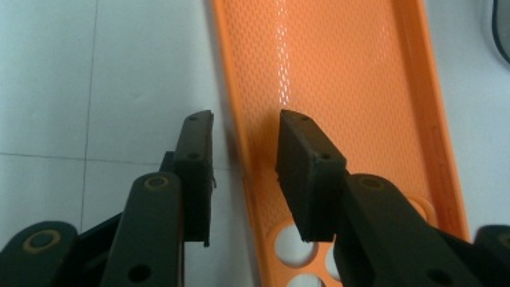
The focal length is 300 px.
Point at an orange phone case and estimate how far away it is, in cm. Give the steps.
Pixel: (326, 54)
Edges: (236, 128), (438, 90)
Apparent span = √((438 − 236)² + (128 − 90)²) = 206 px
True span ≈ 7.6 cm
Distance = focal length × true span / apparent span = 300 × 7.6 / 206 = 11.1 cm
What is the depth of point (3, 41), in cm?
11.0
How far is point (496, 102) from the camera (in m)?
0.12
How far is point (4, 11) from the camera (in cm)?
11.0
